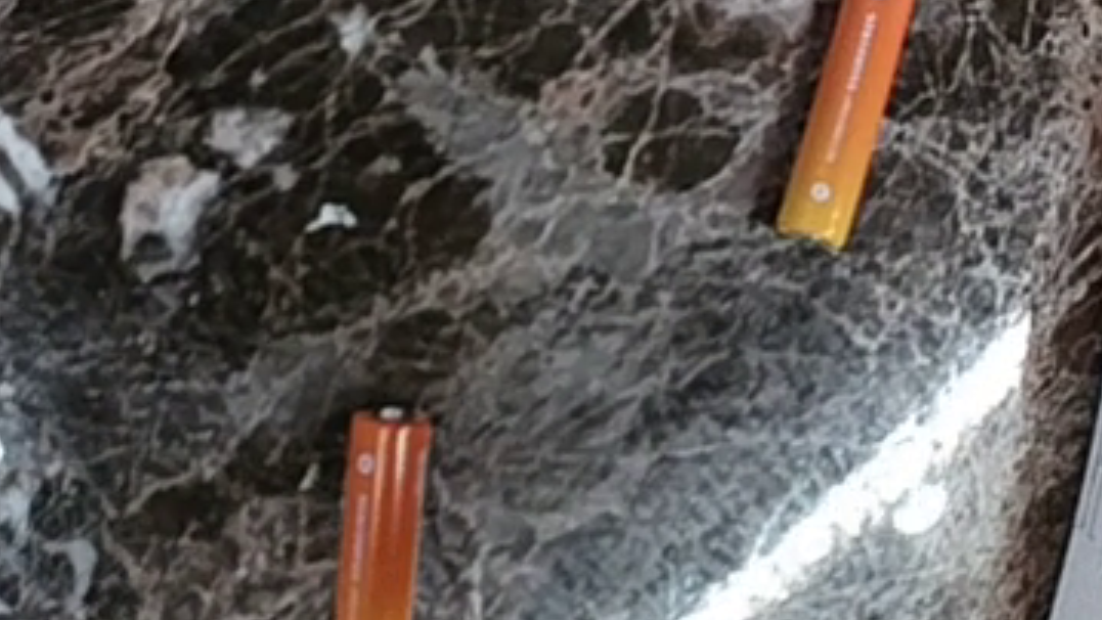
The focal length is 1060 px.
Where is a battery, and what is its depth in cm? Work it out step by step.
Pixel: (388, 437)
Endpoints: (339, 562), (415, 570)
Size in pixels = √((415 - 339)² + (570 - 562)²) = 76 px
True size ≈ 1.0 cm
Distance = focal length · true size / size in pixels = 1060 · 1.0 / 76 = 13.9 cm
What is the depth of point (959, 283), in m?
0.150
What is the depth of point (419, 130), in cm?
14.2
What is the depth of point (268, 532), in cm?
14.0
